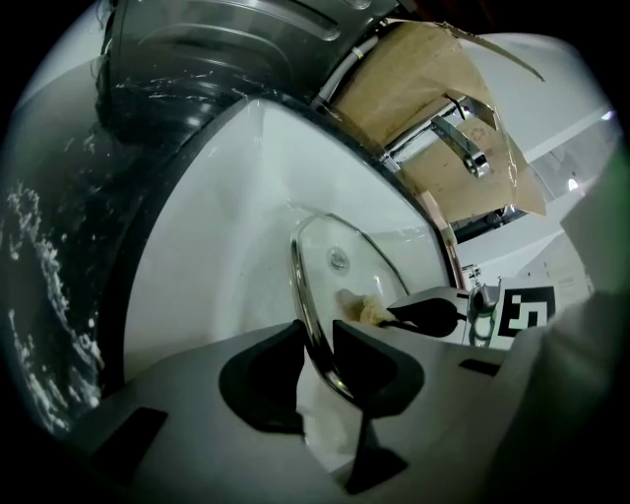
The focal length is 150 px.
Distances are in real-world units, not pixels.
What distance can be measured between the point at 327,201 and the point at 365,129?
176mm

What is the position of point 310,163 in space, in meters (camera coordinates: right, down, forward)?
(-0.007, -0.122, 0.193)

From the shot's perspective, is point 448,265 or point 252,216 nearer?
point 252,216

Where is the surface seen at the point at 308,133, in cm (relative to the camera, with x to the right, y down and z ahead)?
(-0.9, -14.6, 15.8)

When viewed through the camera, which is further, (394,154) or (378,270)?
(378,270)

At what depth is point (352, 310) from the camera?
22.0 centimetres

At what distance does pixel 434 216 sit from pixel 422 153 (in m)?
0.151

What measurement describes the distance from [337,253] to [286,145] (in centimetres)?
20.8

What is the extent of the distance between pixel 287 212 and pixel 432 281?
1.180 ft

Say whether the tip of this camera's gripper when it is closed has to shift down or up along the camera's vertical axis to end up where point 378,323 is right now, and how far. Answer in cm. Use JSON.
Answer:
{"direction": "down", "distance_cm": 4.0}

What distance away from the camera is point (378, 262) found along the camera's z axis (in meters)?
0.346

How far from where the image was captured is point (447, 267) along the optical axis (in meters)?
0.285

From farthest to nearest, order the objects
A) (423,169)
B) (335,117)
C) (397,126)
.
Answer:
(423,169), (397,126), (335,117)

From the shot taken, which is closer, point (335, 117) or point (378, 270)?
point (335, 117)

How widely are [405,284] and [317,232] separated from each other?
0.253 metres

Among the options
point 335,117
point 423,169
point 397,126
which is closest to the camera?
point 335,117

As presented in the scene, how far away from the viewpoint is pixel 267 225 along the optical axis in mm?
184

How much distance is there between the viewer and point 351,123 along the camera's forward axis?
0.645ft

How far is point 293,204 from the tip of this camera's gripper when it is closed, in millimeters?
189

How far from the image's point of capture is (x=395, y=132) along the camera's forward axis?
219mm

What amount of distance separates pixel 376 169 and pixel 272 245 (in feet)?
0.597

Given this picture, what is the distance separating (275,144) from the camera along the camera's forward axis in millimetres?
163

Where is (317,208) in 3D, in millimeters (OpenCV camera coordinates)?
(4, -75, 260)

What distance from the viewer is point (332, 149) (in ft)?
0.582

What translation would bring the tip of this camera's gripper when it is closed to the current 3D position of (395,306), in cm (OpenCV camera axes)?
(10.0, 2.4, 6.9)

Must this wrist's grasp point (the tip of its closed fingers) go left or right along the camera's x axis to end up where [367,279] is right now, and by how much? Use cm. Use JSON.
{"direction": "right", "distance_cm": 10.6}

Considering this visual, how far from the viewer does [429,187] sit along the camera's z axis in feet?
1.069
